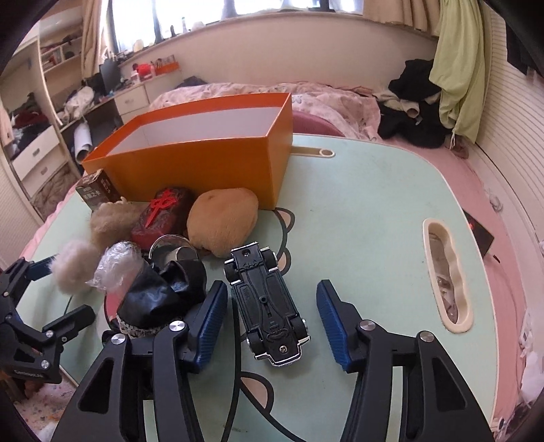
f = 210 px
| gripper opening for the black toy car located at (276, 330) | 26 mm |
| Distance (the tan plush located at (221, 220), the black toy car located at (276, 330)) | 76 mm |
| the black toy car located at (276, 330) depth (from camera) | 92 mm |
